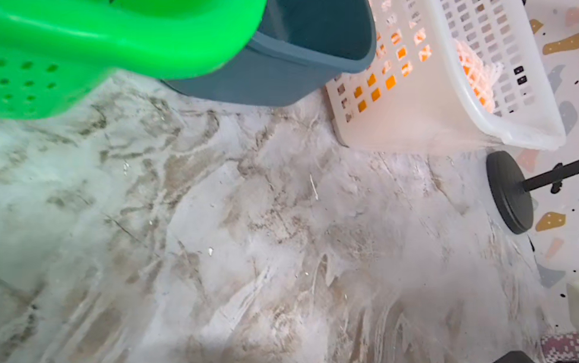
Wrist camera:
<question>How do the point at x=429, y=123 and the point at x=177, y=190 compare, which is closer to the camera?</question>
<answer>the point at x=177, y=190</answer>
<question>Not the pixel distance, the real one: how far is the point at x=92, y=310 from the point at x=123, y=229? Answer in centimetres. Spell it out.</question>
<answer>four centimetres</answer>
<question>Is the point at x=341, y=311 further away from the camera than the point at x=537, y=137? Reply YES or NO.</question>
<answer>NO</answer>
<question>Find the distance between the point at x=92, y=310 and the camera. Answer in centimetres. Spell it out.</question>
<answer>fifteen centimetres</answer>
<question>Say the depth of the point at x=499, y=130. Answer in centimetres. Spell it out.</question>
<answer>twenty-seven centimetres</answer>
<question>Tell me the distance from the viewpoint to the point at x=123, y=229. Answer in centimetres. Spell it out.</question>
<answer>eighteen centimetres</answer>
